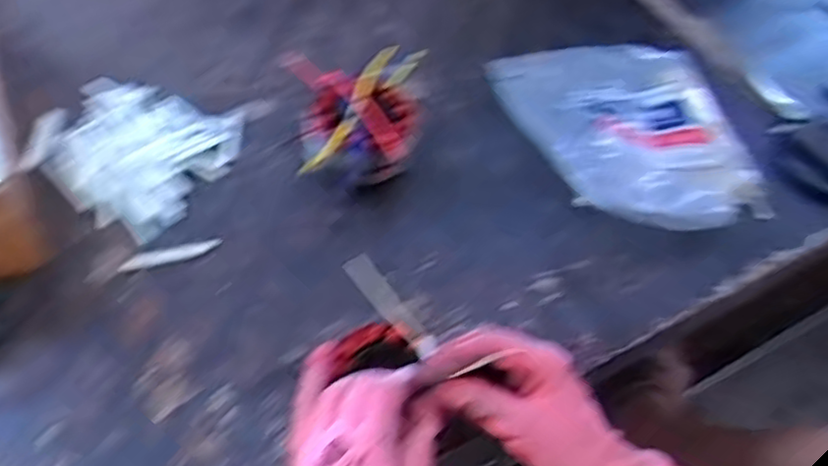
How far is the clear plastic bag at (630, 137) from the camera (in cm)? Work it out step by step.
Edge pixels: (486, 64), (774, 213)
Real size: about 30.1 cm
Size in the image = sqrt((774 - 486)^2 + (213 - 64)^2) = 324 px
Focal length: about 710 px
Distance from the camera = focal length * real size / size in the image = 710 * 30.1 / 324 = 66.0 cm
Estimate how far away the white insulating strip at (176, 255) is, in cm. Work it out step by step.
Edge pixels: (121, 264), (220, 244)
Real size: about 7.9 cm
Size in the image = sqrt((220 - 121)^2 + (264 - 244)^2) = 101 px
Distance from the camera = focal length * real size / size in the image = 710 * 7.9 / 101 = 55.5 cm
